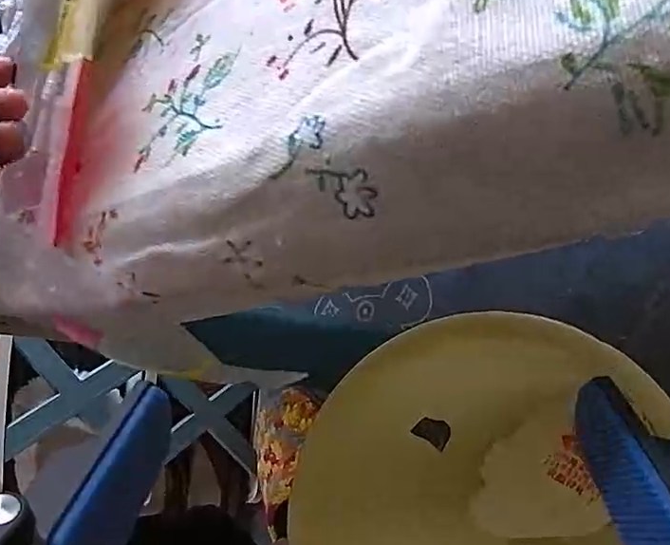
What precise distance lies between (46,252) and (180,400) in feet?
1.476

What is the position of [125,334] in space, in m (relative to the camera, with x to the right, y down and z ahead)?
(-0.064, 0.019, 0.171)

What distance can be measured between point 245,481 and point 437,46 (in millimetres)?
644

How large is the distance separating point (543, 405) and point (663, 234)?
0.188 metres

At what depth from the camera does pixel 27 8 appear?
240 millimetres

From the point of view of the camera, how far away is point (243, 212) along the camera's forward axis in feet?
0.389

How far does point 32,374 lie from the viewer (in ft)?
1.590

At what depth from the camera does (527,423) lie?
0.408m

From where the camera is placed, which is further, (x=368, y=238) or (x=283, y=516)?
(x=283, y=516)

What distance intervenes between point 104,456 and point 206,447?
0.571 metres

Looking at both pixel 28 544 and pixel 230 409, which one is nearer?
pixel 28 544

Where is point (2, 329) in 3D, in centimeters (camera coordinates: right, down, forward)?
(-14.4, 2.7, 22.4)

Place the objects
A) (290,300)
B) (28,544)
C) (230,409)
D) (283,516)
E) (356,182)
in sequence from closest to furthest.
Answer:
(28,544) < (356,182) < (290,300) < (283,516) < (230,409)

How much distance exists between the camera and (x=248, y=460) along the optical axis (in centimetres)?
64.8

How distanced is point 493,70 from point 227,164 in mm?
60

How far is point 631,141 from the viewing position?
0.076 meters

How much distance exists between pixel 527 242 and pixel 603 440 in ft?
0.146

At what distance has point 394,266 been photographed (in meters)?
0.109

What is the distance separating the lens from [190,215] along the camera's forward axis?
0.128 meters

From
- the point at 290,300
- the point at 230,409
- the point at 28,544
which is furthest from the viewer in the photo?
the point at 230,409

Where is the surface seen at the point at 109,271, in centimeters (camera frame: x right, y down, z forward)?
(-6.1, 0.0, 15.1)

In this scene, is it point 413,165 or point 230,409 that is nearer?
point 413,165

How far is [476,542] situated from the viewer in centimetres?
40.8
